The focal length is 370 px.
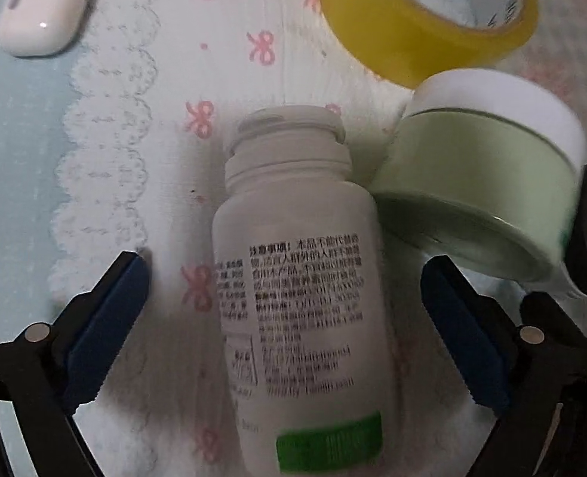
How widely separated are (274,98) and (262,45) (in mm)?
21

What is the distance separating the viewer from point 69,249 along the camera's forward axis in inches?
4.14

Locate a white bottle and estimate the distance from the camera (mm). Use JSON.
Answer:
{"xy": [297, 300], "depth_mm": 79}

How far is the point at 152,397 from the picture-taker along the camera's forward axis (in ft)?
0.347

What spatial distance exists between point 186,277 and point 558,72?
0.195 metres

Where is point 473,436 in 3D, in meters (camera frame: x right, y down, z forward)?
(0.070, 0.083, 0.119)

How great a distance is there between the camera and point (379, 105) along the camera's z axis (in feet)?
0.406

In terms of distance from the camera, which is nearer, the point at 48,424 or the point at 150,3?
the point at 48,424

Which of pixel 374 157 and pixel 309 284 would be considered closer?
pixel 309 284

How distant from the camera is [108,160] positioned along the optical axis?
4.28 inches

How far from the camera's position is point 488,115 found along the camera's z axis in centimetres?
7.0

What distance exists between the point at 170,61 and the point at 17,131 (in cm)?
6.4

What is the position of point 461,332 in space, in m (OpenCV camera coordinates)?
(0.044, 0.027, 0.090)

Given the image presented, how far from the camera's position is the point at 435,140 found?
7.8 centimetres

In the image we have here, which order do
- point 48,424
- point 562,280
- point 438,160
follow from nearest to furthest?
point 48,424 → point 438,160 → point 562,280

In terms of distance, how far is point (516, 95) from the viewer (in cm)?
6.8

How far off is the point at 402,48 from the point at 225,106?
0.207 ft

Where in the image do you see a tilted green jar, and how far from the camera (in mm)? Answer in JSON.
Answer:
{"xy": [483, 187], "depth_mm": 71}

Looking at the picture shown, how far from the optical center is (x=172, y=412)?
0.349 feet
